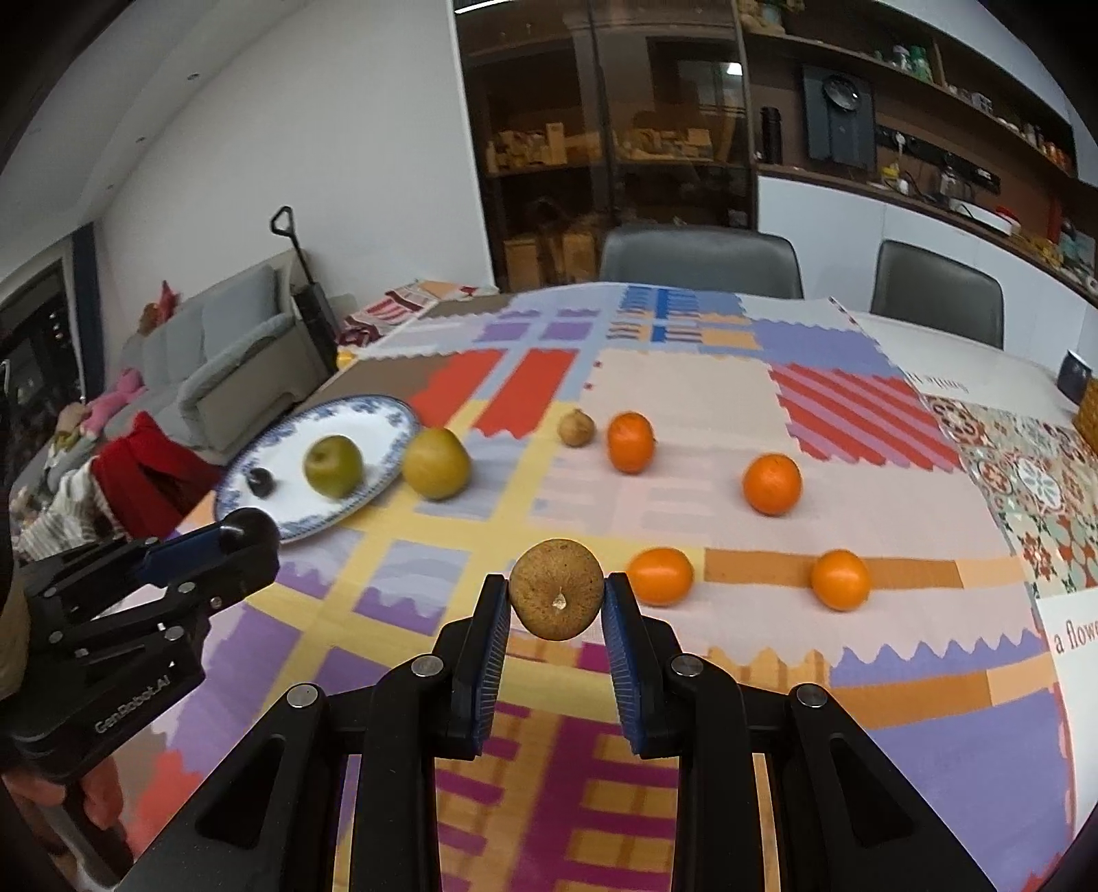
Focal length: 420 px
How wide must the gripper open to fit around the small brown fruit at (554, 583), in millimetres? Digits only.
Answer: 25
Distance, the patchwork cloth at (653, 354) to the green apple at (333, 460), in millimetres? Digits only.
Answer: 337
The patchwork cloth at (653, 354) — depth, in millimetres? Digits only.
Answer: 443
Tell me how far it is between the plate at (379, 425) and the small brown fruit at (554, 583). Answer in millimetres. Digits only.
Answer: 328
